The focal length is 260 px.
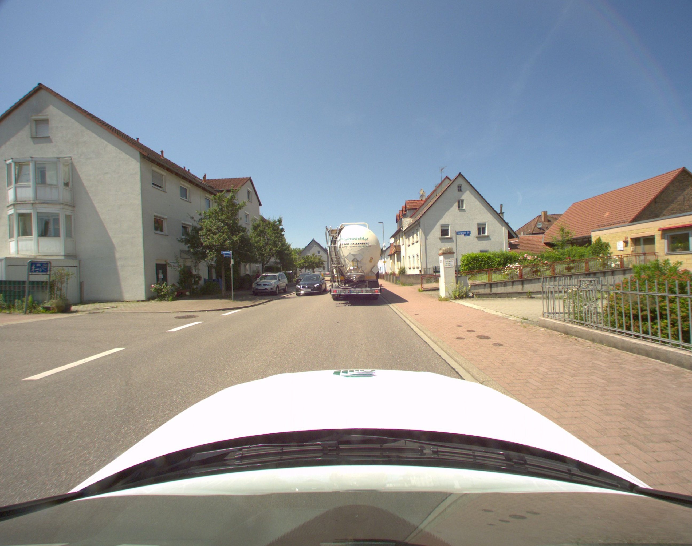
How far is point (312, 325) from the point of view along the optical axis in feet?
24.5

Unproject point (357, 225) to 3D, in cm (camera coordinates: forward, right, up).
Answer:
(1302, 35, 230)

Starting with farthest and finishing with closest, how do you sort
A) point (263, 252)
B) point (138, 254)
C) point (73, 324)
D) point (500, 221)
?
point (500, 221) > point (263, 252) > point (138, 254) > point (73, 324)

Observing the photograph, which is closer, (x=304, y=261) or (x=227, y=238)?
(x=227, y=238)

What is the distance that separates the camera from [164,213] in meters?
16.2

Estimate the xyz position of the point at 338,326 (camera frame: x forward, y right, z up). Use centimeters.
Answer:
(739, -34, -154)

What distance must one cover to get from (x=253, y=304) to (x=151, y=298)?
6.22 meters

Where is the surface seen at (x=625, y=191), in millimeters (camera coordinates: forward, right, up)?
(27443, 29158, 8410)

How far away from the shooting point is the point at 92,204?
14519mm

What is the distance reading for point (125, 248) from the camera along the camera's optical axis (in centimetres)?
1451

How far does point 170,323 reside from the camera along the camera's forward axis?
8.43 m

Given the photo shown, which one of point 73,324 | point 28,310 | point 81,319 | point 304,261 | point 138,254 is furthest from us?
point 304,261

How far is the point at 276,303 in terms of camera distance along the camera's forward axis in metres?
14.4

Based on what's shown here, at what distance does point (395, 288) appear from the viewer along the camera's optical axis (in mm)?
21437

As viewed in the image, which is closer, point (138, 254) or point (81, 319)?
point (81, 319)

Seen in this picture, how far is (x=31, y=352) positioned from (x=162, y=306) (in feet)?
24.6

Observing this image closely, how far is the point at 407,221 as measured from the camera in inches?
1417

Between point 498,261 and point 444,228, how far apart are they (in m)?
7.06

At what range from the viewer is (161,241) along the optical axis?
15.9 m

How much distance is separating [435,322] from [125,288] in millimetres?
16680

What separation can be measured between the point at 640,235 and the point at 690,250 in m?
2.89

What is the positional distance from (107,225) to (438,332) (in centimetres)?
1826

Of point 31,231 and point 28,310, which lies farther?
point 31,231
